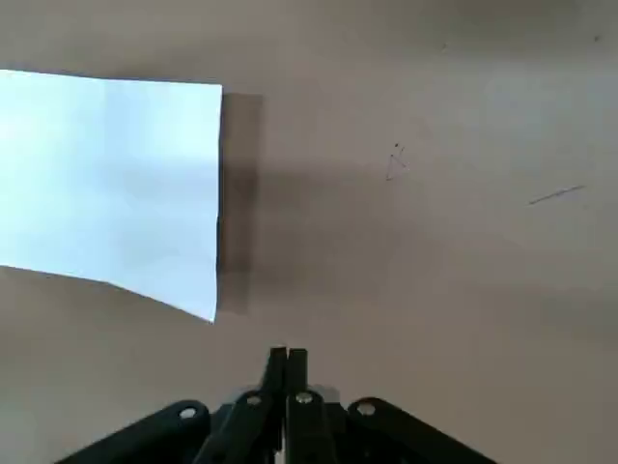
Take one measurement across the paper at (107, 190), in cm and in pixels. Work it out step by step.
Real span ≈ 20.5 cm
Opposite edges: (105, 281), (111, 80)
Span in the image = √((111 − 105)² + (281 − 80)²) = 201 px
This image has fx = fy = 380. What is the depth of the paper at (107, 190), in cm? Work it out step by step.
Distance from the camera = focal length × real span ÷ span in the image = 380 × 20.5 ÷ 201 = 38.8 cm
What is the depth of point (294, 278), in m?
0.354
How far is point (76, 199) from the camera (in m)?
0.387
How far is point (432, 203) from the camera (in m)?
0.310
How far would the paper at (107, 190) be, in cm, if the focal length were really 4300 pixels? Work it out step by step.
Distance from the camera = focal length × real span ÷ span in the image = 4300 × 20.5 ÷ 201 = 438.6 cm
